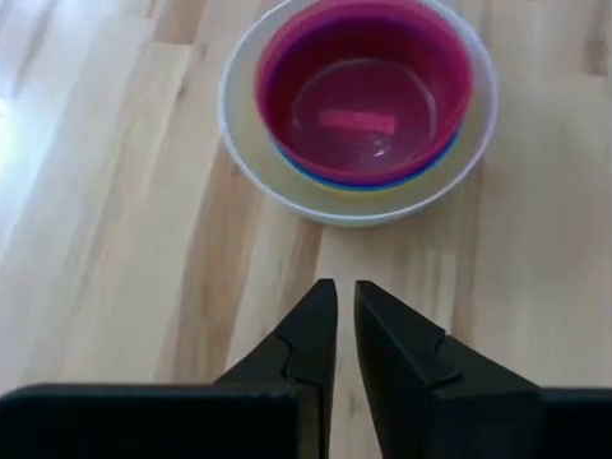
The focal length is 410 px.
For the fingertips to be even with the red-pink bowl at 365,77, the arm must advance 20 centimeters.
To reach the red-pink bowl at 365,77, the hand has to go right.
Relative to where the jaws point in the wrist view, the red-pink bowl at 365,77 is 6 centimeters up.
